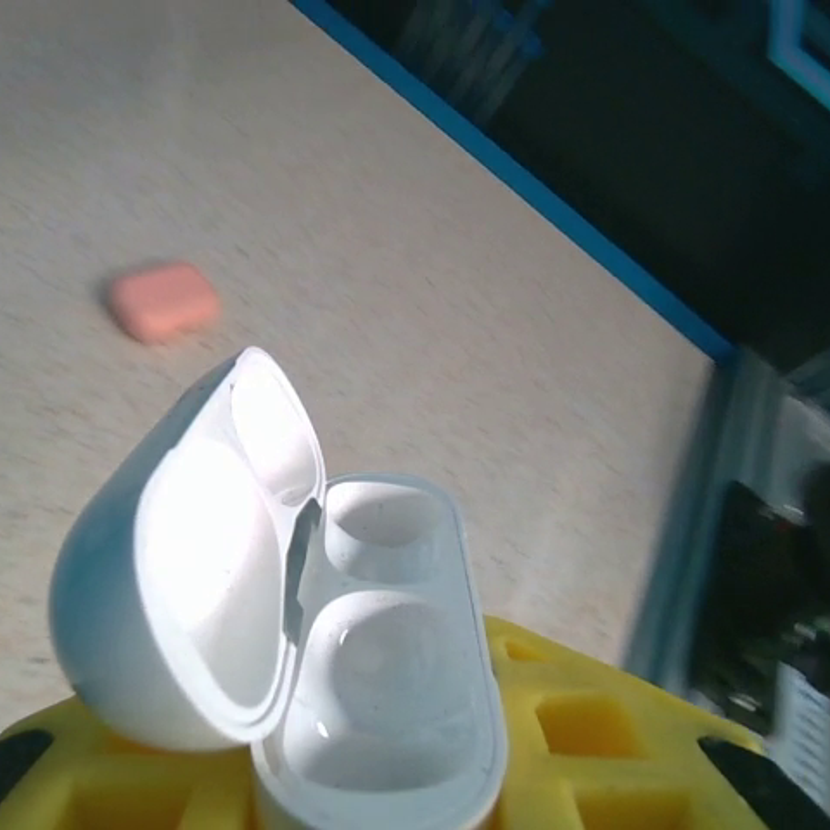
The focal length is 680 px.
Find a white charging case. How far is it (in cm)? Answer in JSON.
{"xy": [275, 609], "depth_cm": 6.7}
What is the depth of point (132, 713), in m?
0.049
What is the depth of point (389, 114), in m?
0.635
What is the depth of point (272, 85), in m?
0.577
